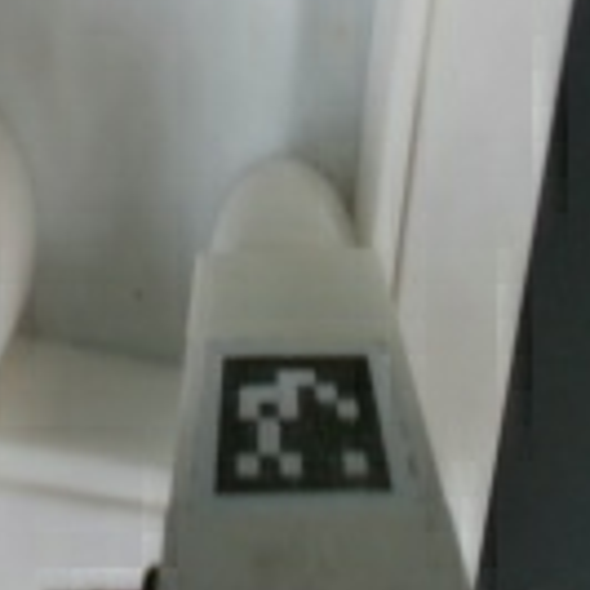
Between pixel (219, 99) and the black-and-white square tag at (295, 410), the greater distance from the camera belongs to pixel (219, 99).
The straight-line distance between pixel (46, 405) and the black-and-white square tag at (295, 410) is 7.4 cm.
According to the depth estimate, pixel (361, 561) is 7.1 cm from the camera.
